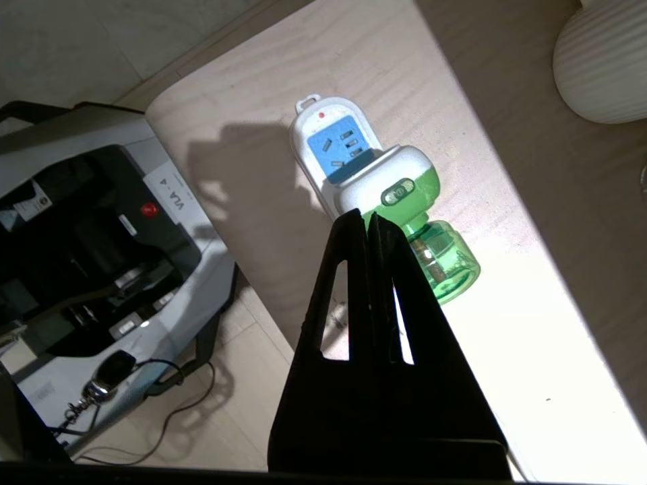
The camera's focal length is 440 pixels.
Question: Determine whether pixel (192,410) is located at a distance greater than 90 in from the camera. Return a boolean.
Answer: false

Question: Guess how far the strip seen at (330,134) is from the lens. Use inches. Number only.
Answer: 11.0

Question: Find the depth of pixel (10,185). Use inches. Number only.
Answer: 33.3

